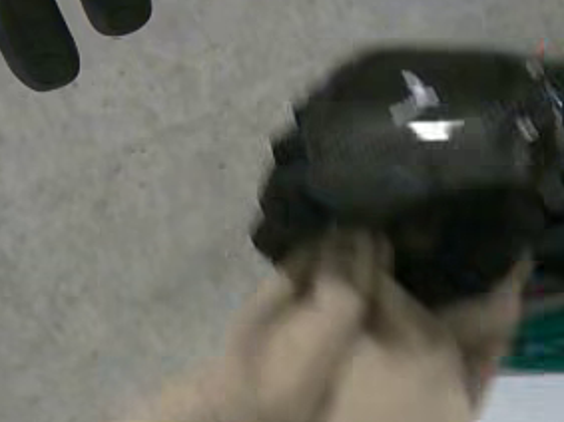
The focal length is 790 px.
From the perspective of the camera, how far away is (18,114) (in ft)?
2.369

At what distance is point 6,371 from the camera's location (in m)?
0.669

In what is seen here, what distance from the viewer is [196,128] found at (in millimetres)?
836

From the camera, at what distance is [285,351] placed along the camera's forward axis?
0.286 meters

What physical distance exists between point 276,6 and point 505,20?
46.9cm

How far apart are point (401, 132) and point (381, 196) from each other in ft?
0.082

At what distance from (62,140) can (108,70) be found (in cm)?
9.0

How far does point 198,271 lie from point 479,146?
0.545 m

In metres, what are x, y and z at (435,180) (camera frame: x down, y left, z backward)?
(-0.011, -0.057, -0.288)

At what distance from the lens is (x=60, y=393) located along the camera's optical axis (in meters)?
0.693

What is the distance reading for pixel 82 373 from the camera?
0.707m

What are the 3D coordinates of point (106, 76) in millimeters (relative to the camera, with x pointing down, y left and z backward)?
(-129, 167, -784)

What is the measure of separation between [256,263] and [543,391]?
14.75 inches

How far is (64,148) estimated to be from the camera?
742mm

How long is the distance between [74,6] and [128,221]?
0.687 ft

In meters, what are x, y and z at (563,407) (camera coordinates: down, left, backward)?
(0.135, -0.193, -0.516)

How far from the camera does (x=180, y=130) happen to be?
2.701ft

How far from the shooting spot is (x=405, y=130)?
0.293m
